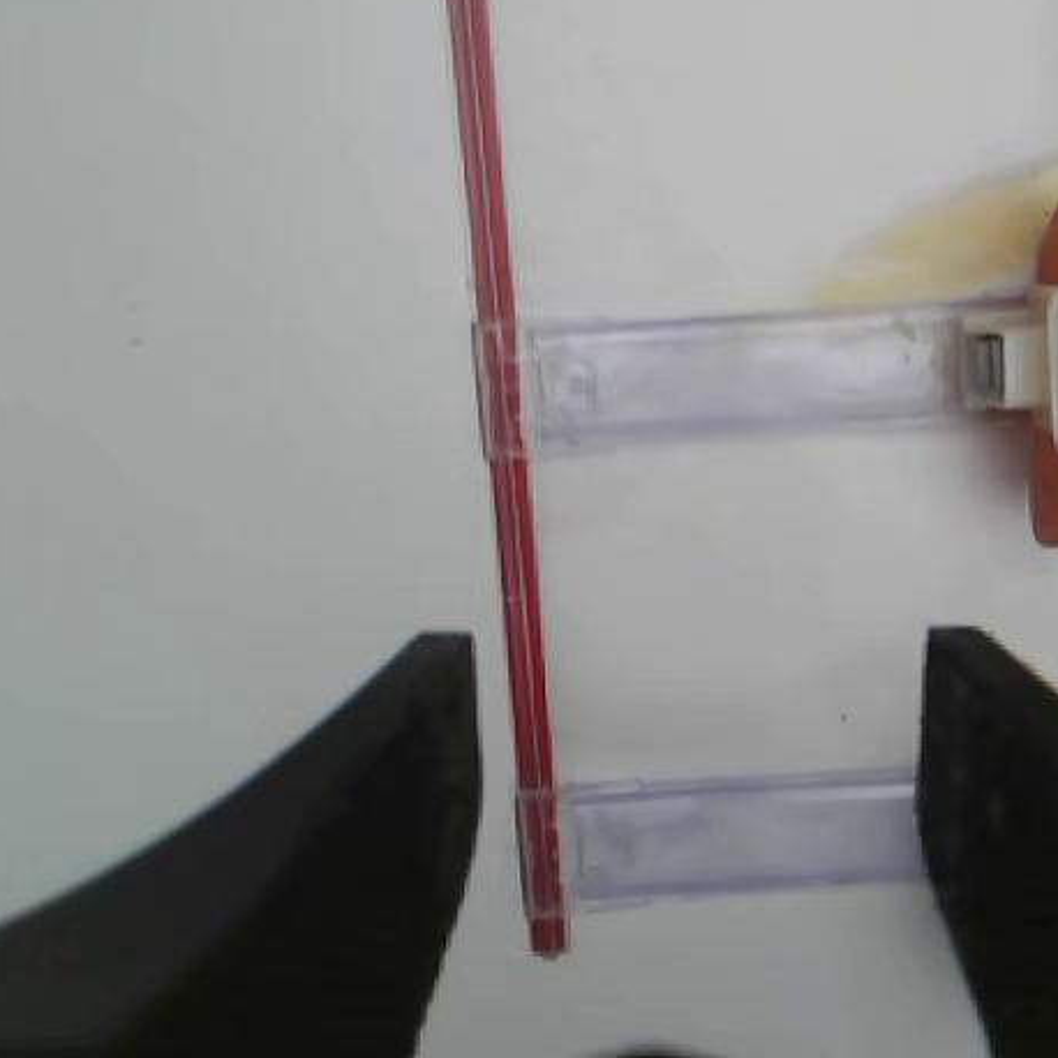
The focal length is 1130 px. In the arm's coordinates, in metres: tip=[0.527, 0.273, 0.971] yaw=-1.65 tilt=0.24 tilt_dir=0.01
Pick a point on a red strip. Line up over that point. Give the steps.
Red strip: at (523, 701)
Where the gripper would land: (705, 455)
Error right in the image ≈ -0.054 m
Error up in the image ≈ -0.073 m
Image right, in the arm's axes = (cos(yaw), sin(yaw)) = (cos(-1.65), sin(-1.65)) = (-0.079, -0.997)
Image up, in the arm's axes = (-sin(yaw), cos(yaw)) = (0.997, -0.079)
Move = error right × image right + error up × image up = -0.054 × (-0.079, -0.997) + (-0.073) × (0.997, -0.079) = (-0.069, 0.060) m
Target = tip + move = (0.527, 0.273) + (-0.069, 0.060) = (0.458, 0.333) m
Distance to move = √((-0.069)² + 0.060²) = 0.091 m
Lined up before the move (within 0.02 m)? 0.091 ≥ 0.02, so no
